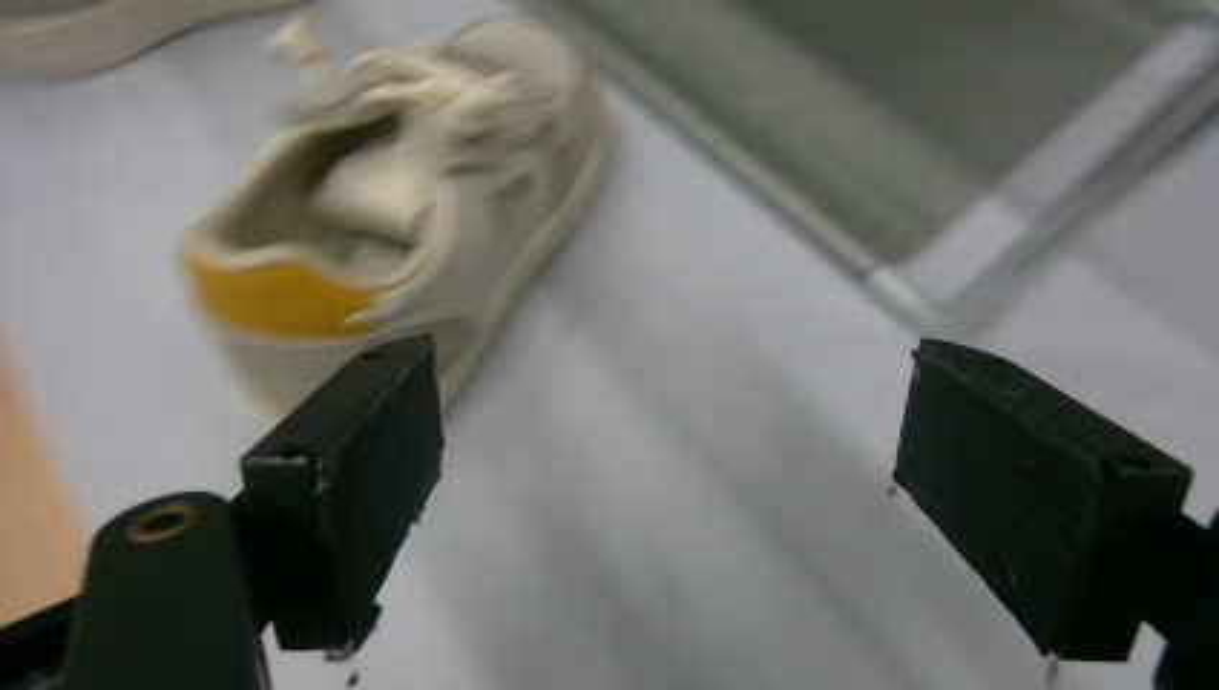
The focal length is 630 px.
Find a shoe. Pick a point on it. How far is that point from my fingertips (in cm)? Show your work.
Where the fingertips would meet: at (657, 381), depth ≈ 11.2 cm
Shoe: at (386, 228), depth ≈ 16.6 cm
Ahead = object depth - fingertip depth = 16.6 - 11.2 = 5.4 cm
Right of the fingertips ≈ -6.8 cm
Down from the fingertips ≈ -3.7 cm
Straight-line distance = √(ahead² + right² + down²) = √(5.4² + (-6.8)² + (-3.7)²) = 9.4 cm
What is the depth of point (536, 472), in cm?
17.5
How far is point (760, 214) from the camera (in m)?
0.226
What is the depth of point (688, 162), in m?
0.236
